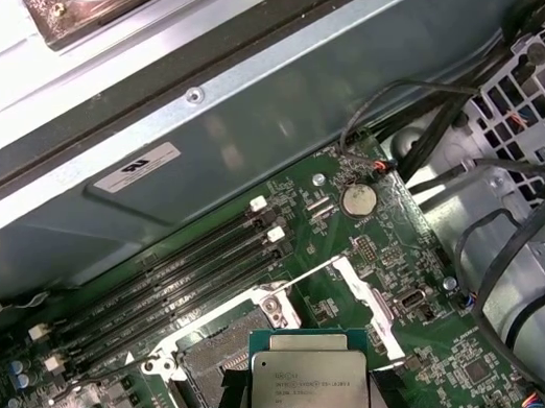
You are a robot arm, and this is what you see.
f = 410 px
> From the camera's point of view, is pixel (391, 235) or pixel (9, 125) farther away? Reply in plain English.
Of pixel (9, 125) and pixel (391, 235), the more remote from the camera is pixel (9, 125).
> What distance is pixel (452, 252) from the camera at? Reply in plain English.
The camera is separated from pixel (452, 252) by 256 mm.
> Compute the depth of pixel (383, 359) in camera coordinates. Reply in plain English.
The estimated depth of pixel (383, 359) from the camera is 238 mm.
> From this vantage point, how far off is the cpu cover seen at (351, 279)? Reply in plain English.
The distance between the lens and the cpu cover seen at (351, 279) is 245 mm.
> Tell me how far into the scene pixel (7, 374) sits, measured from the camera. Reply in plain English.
Pixel (7, 374) lies at roughly 249 mm from the camera.
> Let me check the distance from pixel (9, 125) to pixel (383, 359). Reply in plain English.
The actual distance between pixel (9, 125) and pixel (383, 359) is close to 292 mm.
